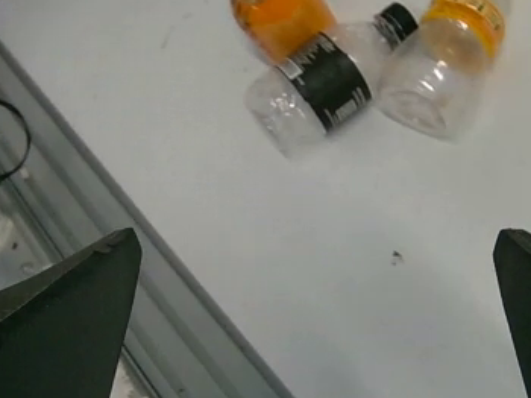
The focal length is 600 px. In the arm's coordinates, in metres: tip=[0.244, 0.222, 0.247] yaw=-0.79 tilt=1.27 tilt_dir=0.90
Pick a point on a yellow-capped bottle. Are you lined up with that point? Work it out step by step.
Yellow-capped bottle: pixel (431, 78)
Where the gripper would land if lowered vertically: (462, 339)
Error right in the image: about 0.002 m
Error up in the image: about 0.158 m
Image right, in the arm's axes = (cos(yaw), sin(yaw)) = (cos(-0.79), sin(-0.79)) = (0.704, -0.710)
Image up, in the arm's axes = (-sin(yaw), cos(yaw)) = (0.710, 0.704)
Move = error right * image right + error up * image up = 0.002 * (0.704, -0.710) + 0.158 * (0.710, 0.704) = (0.114, 0.110) m
New position = tip + move = (0.244, 0.222) + (0.114, 0.110) = (0.358, 0.332) m
Length of the move = sqrt(0.114^2 + 0.110^2) = 0.158 m
Lined up (within 0.02 m)? 0.158 >= 0.02, so no
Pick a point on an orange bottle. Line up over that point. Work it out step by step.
Orange bottle: pixel (279, 8)
Where the gripper would land if lowered vertically: (462, 339)
Error right in the image: about -0.091 m
Error up in the image: about 0.214 m
Image right, in the arm's axes = (cos(yaw), sin(yaw)) = (cos(-0.79), sin(-0.79)) = (0.704, -0.710)
Image up, in the arm's axes = (-sin(yaw), cos(yaw)) = (0.710, 0.704)
Move = error right * image right + error up * image up = -0.091 * (0.704, -0.710) + 0.214 * (0.710, 0.704) = (0.088, 0.215) m
New position = tip + move = (0.244, 0.222) + (0.088, 0.215) = (0.332, 0.437) m
Length of the move = sqrt(0.088^2 + 0.215^2) = 0.232 m
Lined up already (within 0.02 m)? 0.232 >= 0.02, so no
